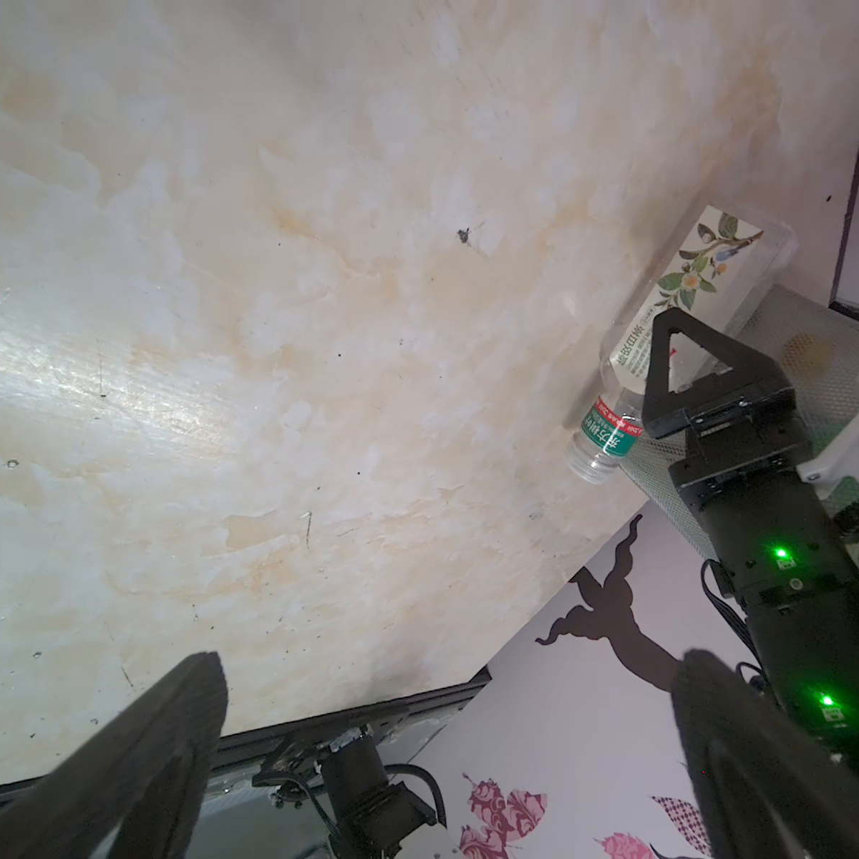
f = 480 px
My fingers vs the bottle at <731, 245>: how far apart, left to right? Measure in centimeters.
right: 18.1 centimeters

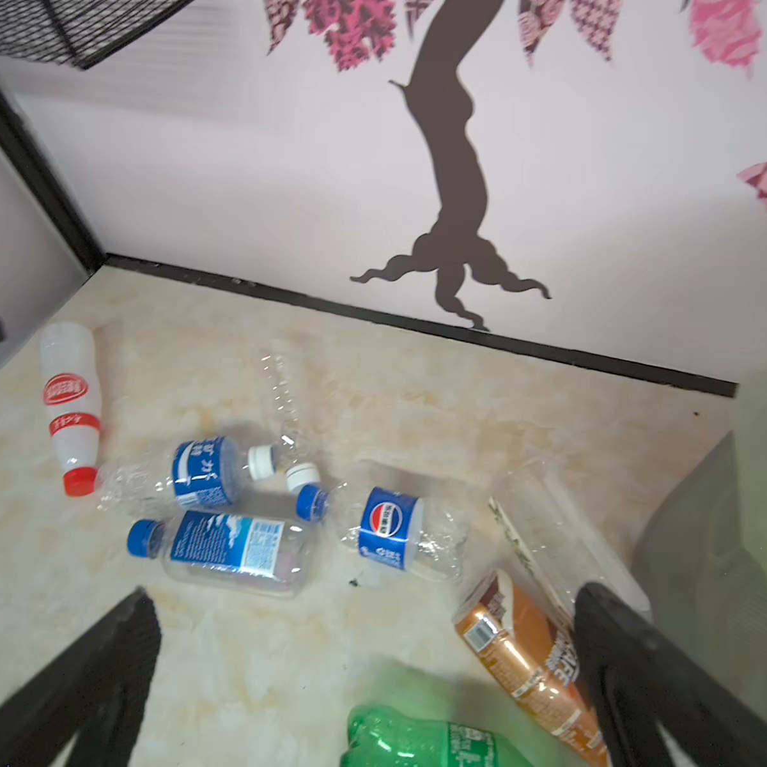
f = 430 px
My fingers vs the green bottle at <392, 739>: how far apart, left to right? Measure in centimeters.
right: 2.1 centimeters

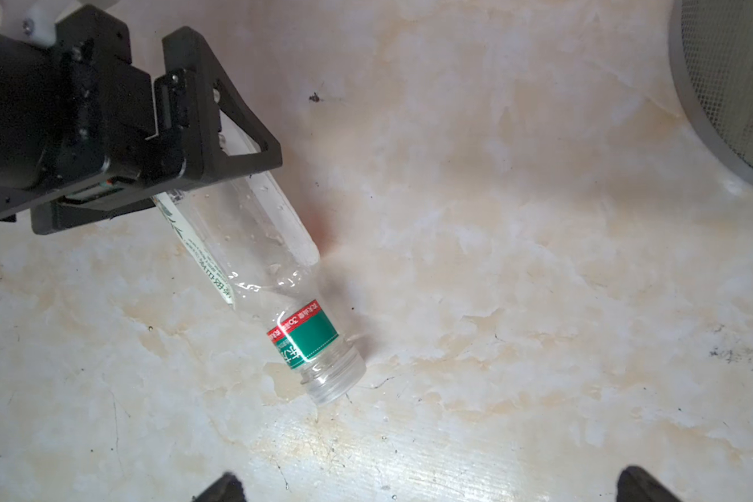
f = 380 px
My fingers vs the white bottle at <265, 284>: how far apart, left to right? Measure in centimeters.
left: 9.6 centimeters

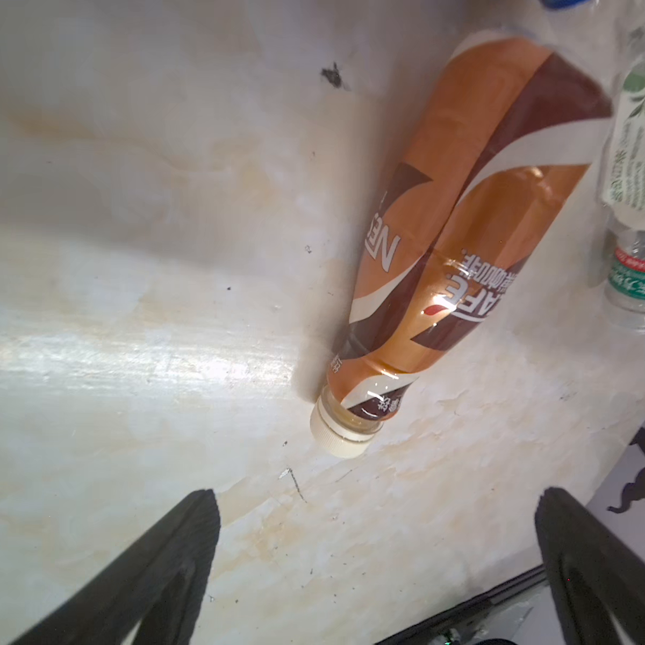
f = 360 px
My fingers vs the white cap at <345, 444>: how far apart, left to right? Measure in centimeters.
left: 1.2 centimeters

